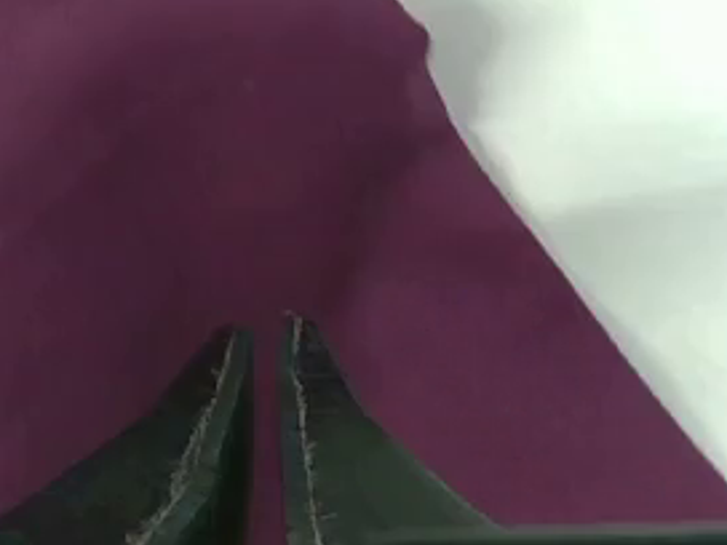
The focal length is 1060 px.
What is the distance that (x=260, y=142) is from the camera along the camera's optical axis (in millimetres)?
186

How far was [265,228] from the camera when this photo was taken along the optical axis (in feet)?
0.619

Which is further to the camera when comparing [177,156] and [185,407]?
[177,156]

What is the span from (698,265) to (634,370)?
22 millimetres

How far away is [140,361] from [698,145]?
0.352 feet

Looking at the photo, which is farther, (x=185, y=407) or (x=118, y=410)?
(x=118, y=410)

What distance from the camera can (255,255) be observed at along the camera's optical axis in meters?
0.189

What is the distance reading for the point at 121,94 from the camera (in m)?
0.180

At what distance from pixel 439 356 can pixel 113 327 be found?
0.194 ft

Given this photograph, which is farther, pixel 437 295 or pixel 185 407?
pixel 437 295

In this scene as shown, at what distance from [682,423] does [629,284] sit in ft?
0.093

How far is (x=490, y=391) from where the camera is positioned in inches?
7.74

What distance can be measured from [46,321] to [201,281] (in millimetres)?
28

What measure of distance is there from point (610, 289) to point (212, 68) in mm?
84

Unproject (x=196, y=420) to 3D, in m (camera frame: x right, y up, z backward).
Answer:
(-0.017, -0.015, -0.108)

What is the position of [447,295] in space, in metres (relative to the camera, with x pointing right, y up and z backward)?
(0.015, -0.004, -0.197)

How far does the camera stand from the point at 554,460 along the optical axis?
0.197 metres

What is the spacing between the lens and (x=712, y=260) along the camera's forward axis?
0.197m

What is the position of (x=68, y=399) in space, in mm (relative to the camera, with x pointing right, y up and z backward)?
(-52, -22, -186)

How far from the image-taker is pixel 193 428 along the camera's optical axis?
0.105m

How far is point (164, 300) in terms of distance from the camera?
0.187m
